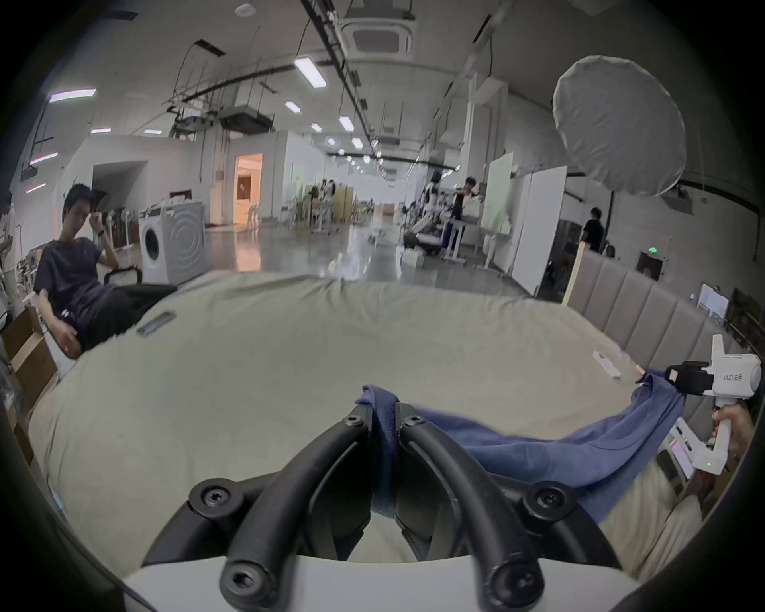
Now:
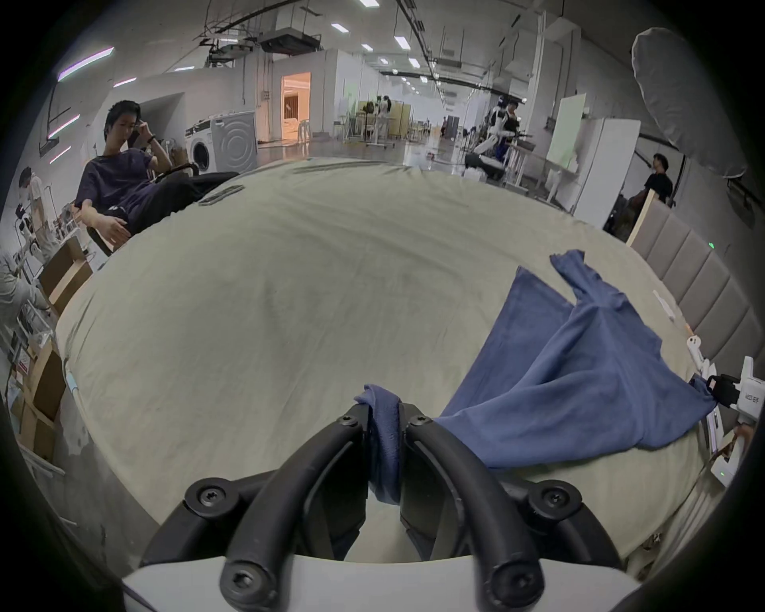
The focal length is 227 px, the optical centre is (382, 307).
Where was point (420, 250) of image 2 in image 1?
[310, 419]
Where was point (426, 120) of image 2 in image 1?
[369, 199]
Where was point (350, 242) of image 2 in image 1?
[251, 413]
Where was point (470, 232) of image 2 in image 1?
[368, 379]
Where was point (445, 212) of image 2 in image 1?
[348, 354]
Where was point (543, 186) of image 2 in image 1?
[481, 251]
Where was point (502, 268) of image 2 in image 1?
hidden
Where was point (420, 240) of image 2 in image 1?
[313, 404]
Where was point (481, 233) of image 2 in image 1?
[380, 377]
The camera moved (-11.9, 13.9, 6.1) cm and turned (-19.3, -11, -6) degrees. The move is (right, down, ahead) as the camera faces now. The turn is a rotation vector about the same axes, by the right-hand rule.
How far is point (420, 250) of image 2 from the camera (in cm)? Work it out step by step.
In image 1: (310, 419)
Lens distortion: too large to triangulate
Depth ≈ 34.0 cm
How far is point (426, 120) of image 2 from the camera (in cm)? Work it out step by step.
In image 1: (369, 199)
Lens distortion: too large to triangulate
Depth ≈ 477.8 cm
